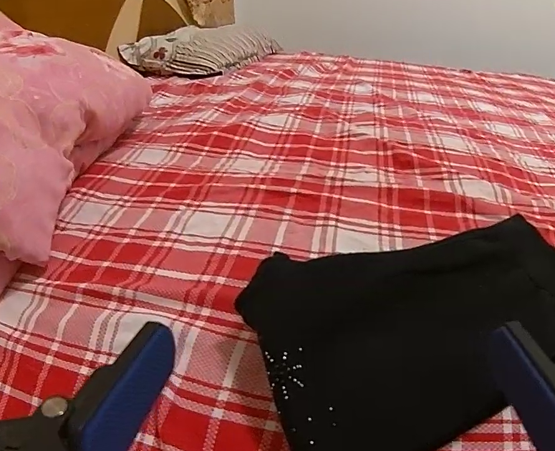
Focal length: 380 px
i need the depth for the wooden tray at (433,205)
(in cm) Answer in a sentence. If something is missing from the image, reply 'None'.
None
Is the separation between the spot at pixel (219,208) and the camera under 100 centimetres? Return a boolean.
true
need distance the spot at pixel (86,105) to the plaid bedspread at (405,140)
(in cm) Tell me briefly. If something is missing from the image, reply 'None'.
Straight line: 49.7 centimetres.
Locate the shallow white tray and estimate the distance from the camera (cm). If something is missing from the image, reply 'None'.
None
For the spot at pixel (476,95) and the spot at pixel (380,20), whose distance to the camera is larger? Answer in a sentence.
That would be the spot at pixel (380,20).
